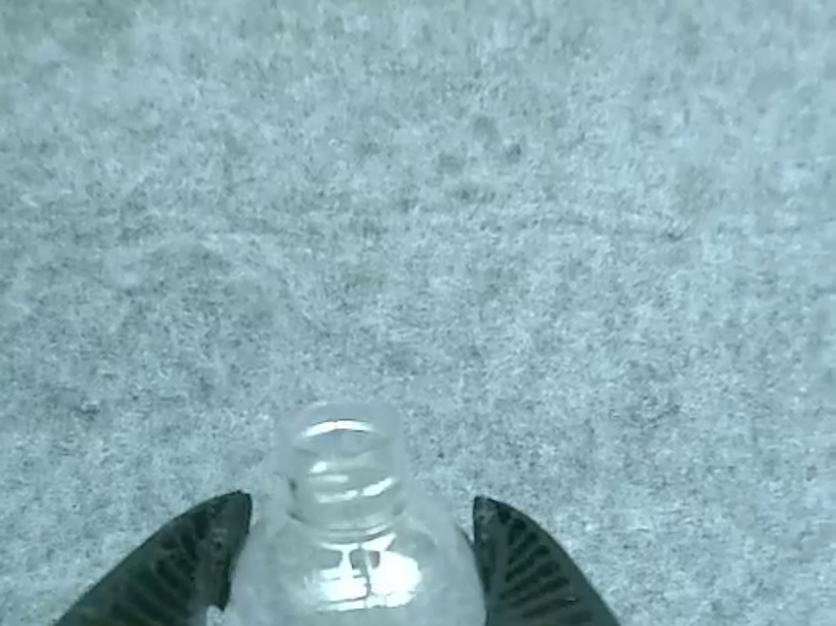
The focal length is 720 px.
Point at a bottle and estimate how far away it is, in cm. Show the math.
Pixel: (355, 614)
Endpoints: (233, 582), (480, 582)
Size in the image = 480 - 233 = 247 px
Actual size: about 3.8 cm
Depth = focal length * actual size / size in the image = 720 * 3.8 / 247 = 11.1 cm
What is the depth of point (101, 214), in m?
0.175
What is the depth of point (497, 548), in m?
0.113
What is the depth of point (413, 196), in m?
0.185
